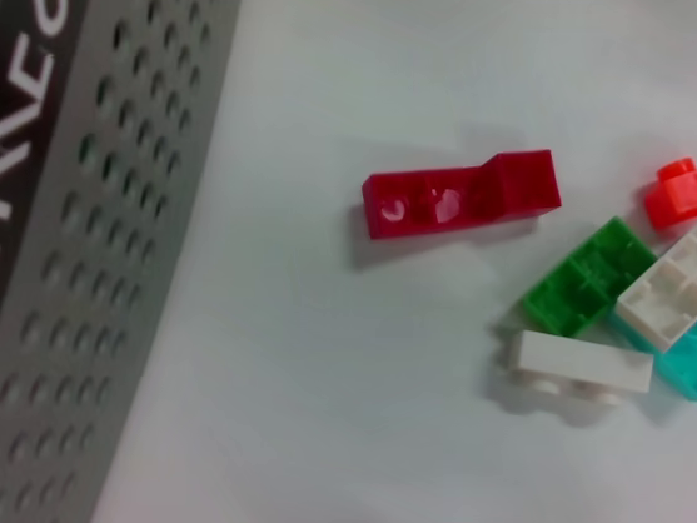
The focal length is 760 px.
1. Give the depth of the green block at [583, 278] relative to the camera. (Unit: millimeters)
193 mm
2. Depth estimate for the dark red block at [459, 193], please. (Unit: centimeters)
20.1 cm
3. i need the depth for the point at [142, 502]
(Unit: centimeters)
19.4 cm
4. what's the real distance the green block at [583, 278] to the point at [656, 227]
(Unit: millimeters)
27 mm
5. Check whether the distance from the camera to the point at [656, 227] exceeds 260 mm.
nope
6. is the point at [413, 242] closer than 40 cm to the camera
yep
